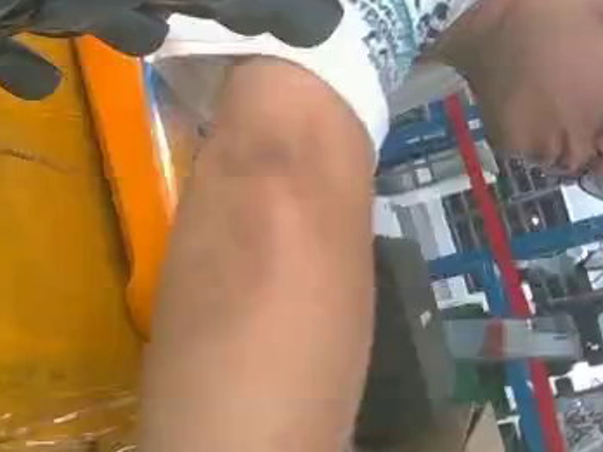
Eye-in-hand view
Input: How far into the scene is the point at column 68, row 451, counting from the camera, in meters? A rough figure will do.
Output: 0.37 meters
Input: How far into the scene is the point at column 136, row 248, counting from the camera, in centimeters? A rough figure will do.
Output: 45 centimeters
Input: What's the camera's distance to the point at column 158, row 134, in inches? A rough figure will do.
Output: 18 inches
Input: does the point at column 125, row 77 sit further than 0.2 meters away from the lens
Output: yes
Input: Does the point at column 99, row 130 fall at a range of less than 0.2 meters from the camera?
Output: no
